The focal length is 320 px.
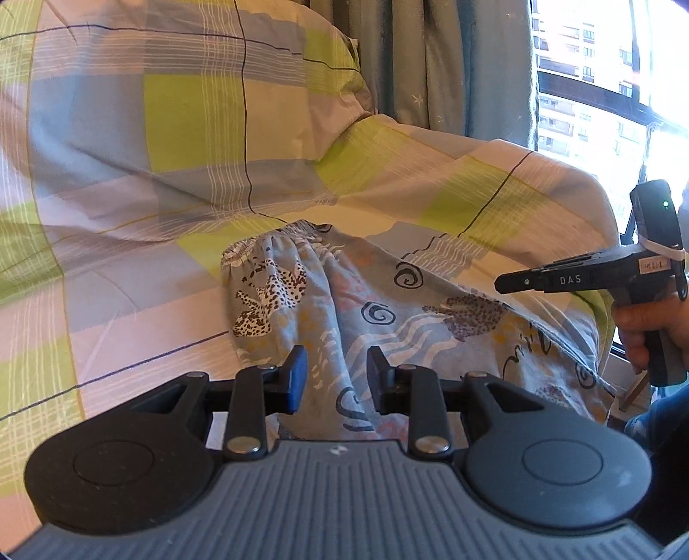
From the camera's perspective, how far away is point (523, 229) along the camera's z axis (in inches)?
17.22

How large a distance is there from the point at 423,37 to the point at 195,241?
59.7 cm

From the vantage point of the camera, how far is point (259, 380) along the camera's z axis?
3.78 inches

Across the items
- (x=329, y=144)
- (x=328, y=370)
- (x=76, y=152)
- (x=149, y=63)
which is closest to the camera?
(x=328, y=370)

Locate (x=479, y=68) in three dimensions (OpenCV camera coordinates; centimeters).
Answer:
(28.9, -42.3, 51.0)

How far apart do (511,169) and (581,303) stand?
0.760 ft

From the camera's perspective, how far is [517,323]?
0.27 meters

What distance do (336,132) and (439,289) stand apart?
0.44 metres

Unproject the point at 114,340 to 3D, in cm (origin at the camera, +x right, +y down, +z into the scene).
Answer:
(-19.5, 5.6, 22.6)

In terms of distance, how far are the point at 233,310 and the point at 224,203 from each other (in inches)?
10.95

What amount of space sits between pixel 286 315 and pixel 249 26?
502 millimetres

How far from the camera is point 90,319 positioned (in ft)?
0.79

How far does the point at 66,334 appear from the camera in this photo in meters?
0.22

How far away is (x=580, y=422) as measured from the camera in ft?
0.17

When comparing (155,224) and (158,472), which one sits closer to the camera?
(158,472)

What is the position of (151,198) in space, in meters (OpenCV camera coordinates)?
(-0.257, -0.106, 0.378)

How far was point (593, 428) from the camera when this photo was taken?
0.164 feet

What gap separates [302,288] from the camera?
0.878 ft

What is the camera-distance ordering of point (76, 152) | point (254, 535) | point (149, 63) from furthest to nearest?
point (149, 63) > point (76, 152) > point (254, 535)

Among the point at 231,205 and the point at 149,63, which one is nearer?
the point at 149,63

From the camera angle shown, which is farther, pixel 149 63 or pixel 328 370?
pixel 149 63

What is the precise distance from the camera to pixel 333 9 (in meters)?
0.64

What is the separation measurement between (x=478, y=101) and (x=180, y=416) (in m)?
0.70
